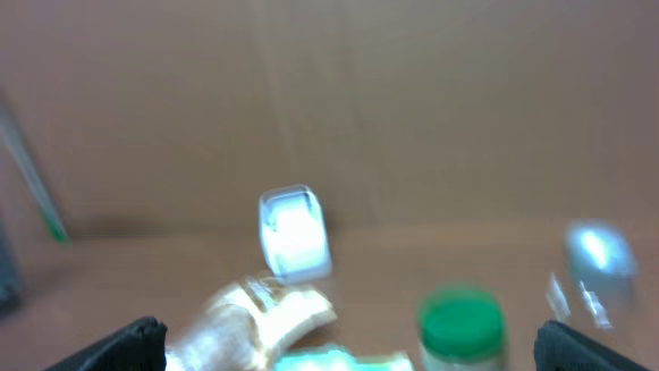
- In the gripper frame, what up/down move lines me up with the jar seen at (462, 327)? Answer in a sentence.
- In the tool frame, the vertical correction needed to align with the jar seen at (462, 327) is 0.119 metres down.
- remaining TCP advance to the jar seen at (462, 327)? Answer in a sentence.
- The forward offset of the jar seen at (462, 327) from the gripper's fingertips along the gripper's axis is 0.131 metres.
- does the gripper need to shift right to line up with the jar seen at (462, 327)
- yes
